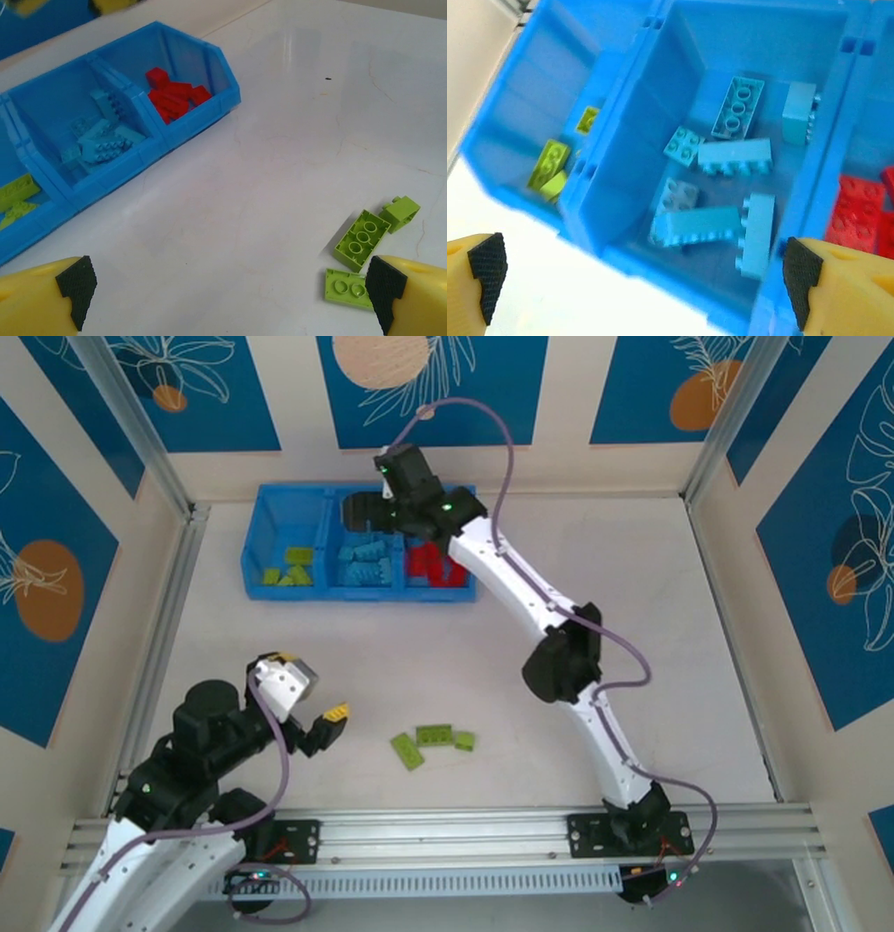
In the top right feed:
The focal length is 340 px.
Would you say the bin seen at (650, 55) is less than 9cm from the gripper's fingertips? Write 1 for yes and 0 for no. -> 0
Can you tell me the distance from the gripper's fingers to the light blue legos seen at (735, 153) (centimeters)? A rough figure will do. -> approx. 21cm
